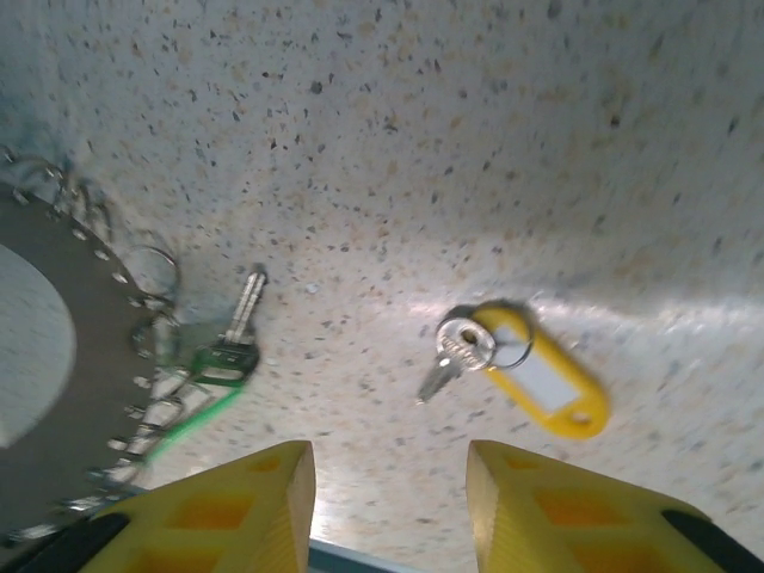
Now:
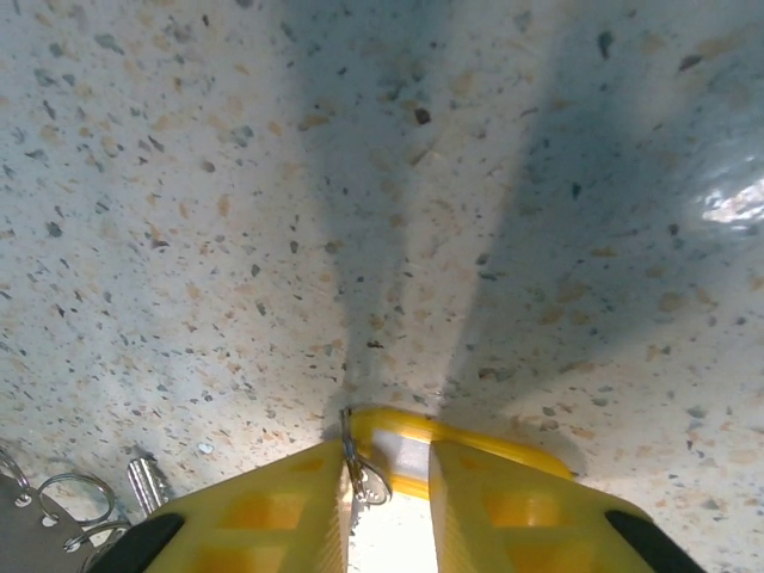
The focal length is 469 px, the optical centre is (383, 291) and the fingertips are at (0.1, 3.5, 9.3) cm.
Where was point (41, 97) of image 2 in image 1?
[378, 5]
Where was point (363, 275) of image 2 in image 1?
[520, 201]
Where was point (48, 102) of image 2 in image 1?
[381, 10]
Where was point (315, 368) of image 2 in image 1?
[445, 253]
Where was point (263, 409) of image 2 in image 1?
[383, 271]
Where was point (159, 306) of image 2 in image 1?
[357, 169]
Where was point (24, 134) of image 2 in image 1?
[347, 20]
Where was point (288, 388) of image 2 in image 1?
[414, 261]
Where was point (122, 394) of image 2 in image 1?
[273, 223]
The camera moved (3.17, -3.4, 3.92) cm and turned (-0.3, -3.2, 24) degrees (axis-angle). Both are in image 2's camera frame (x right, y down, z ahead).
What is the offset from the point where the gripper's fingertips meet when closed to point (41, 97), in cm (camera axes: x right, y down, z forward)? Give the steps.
In image 1: (378, 5)
Lens distortion: small
Without the rotation = (378, 5) rotated by (0.3, 3.2, -24) degrees = (287, 25)
Parallax in x = 287 − 41 = 246 px
Pixels from centre = 287 − 383 = -96 px
Depth = (focal length × move right − pixels from centre × move ahead) / parallax = (469 × 3.17 − (-96) × 3.92) / 246 = (1486.73 − (-376.32)) / 246 = 1863.05 / 246 = 7.6 cm
Right of the camera = (x − centre x) × depth / focal length = (41 − 383) × 7.6 / 469 = -5.5 cm
Down from the camera = (y − centre y) × depth / focal length = (97 − 291) × 7.6 / 469 = -3.1 cm
Offset = (right, down, depth) − fingertips = (-5.5, -3.1, 7.6) − (0.1, 3.5, 9.3) = (-5.6, -6.6, -1.7) cm
Would closing now pinch that exact spot? no
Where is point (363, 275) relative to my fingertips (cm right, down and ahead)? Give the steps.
In image 1: (520, 201)
Lens distortion: small
Without the rotation = (520, 201) rotated by (0.3, 3.2, -24) degrees = (498, 143)
Parallax in x = 498 − 363 = 135 px
Pixels from centre = 498 − 383 = 115 px
Depth = (focal length × move right − pixels from centre × move ahead) / parallax = (469 × 3.17 − 115 × 3.92) / 135 = (1486.73 − 450.8) / 135 = 1035.93 / 135 = 7.7 cm
Right of the camera = (x − centre x) × depth / focal length = (363 − 383) × 7.7 / 469 = -0.3 cm
Down from the camera = (y − centre y) × depth / focal length = (275 − 291) × 7.7 / 469 = -0.3 cm
Offset = (right, down, depth) − fingertips = (-0.3, -0.3, 7.7) − (0.1, 3.5, 9.3) = (-0.4, -3.8, -1.6) cm
Would closing now pinch that exact spot? no
